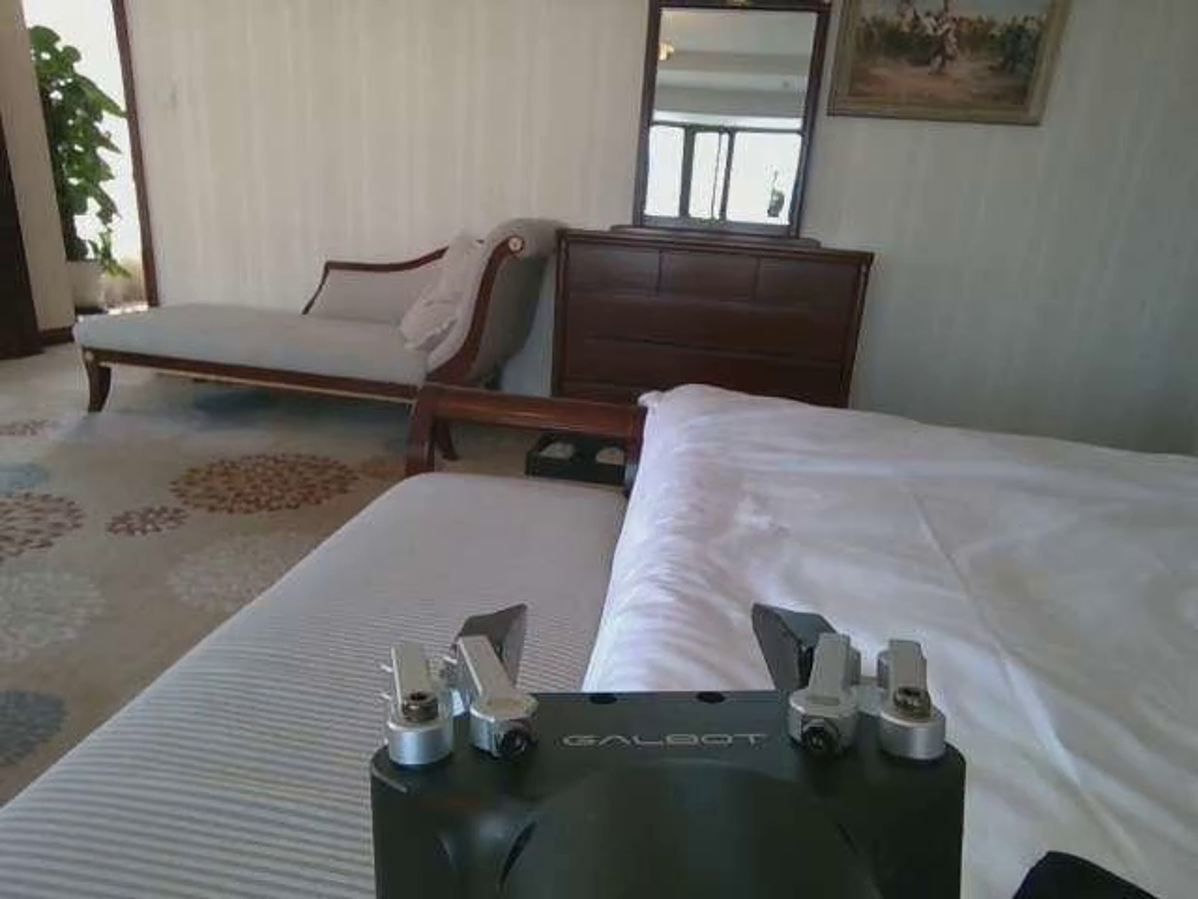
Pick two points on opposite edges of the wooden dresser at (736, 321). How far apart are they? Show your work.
True size ≈ 115.0 cm
Edge pixels: (557, 311), (858, 328)
Size in the image = √((858 - 557)² + (328 - 311)²) = 301 px
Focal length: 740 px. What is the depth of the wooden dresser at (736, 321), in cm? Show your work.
Depth = focal length × true size / size in the image = 740 × 115.0 / 301 = 282.7 cm
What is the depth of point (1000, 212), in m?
2.991
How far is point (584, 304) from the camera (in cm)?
288.5
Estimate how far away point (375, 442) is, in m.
2.982
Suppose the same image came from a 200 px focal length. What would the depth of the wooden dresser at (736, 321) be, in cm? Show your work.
Depth = focal length × true size / size in the image = 200 × 115.0 / 301 = 76.4 cm
